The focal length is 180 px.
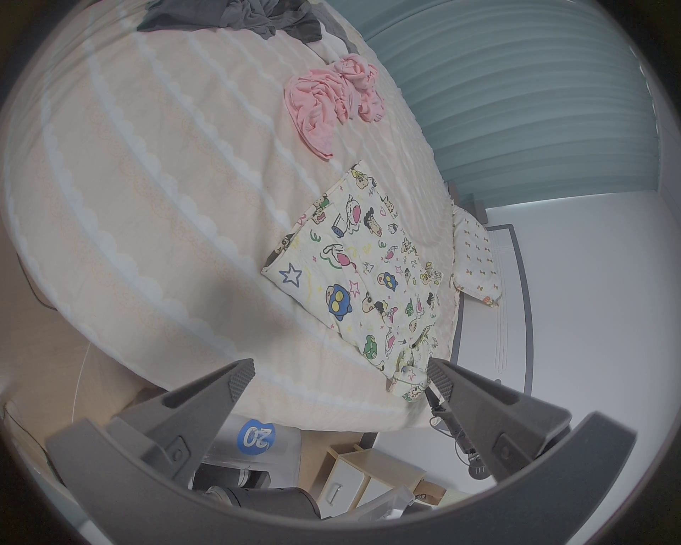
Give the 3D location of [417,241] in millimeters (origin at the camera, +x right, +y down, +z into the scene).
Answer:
(231, -92, 519)

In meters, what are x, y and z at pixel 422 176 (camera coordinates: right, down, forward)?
(0.356, -0.413, 0.697)

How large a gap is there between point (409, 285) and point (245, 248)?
0.400 m

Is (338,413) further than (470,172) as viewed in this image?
No

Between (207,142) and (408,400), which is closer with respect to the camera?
(207,142)

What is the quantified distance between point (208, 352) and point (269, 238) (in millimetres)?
136

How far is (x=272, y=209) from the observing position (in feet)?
0.679

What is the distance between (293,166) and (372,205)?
17.3cm

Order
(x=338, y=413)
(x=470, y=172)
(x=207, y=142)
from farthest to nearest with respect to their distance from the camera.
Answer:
(x=470, y=172) > (x=338, y=413) > (x=207, y=142)

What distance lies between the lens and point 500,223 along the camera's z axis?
1196mm

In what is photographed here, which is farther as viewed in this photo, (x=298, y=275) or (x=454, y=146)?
(x=454, y=146)

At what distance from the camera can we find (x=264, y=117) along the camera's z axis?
0.643 feet

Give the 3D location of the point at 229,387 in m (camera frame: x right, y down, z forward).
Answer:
(-0.050, 0.052, 0.067)

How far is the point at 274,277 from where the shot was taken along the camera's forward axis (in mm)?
186

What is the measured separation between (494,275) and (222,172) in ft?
4.376

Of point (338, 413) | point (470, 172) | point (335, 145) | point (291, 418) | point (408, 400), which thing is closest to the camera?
point (291, 418)

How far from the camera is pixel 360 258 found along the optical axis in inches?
12.30

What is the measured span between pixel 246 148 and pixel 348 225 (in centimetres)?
18.5

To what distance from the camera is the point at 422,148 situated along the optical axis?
0.817 m

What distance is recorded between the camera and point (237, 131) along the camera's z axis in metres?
0.172

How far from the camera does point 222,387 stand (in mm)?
62

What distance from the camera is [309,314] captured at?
23.2 centimetres

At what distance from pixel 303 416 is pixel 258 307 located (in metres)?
0.171
